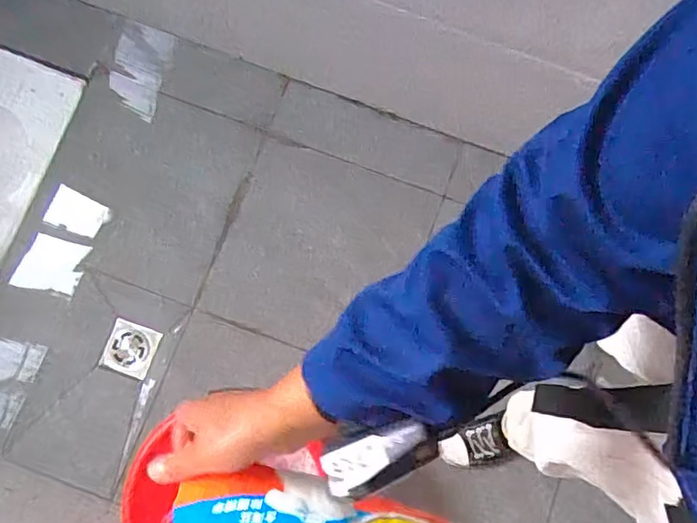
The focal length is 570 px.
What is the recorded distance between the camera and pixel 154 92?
3.999 ft

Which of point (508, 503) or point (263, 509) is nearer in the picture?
point (263, 509)

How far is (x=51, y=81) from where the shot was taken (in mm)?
1213

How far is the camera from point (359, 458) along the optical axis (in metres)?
0.343

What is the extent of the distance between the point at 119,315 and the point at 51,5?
666 mm

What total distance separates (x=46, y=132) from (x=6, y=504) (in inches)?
29.38

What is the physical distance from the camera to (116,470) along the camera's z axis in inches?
43.96

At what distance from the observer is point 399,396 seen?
1.100 ft

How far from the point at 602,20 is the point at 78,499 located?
1.197 m

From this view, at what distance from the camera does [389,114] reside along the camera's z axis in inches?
47.49

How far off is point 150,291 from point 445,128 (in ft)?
2.302

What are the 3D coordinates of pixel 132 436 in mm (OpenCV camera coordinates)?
(-426, 345, 1128)

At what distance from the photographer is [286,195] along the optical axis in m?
1.172

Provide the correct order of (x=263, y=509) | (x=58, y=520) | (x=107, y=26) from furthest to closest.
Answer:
(x=107, y=26)
(x=58, y=520)
(x=263, y=509)

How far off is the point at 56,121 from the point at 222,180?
398mm

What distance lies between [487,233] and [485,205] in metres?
0.016

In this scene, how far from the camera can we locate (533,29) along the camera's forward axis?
2.467 ft

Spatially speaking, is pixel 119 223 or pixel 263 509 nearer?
pixel 263 509

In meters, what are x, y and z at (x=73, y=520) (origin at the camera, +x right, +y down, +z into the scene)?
(-0.516, 0.487, 1.079)

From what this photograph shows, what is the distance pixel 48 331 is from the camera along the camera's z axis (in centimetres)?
117.1

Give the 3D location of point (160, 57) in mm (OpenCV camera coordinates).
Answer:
(-395, -429, 1195)

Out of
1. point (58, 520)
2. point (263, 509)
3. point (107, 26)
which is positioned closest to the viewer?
point (263, 509)
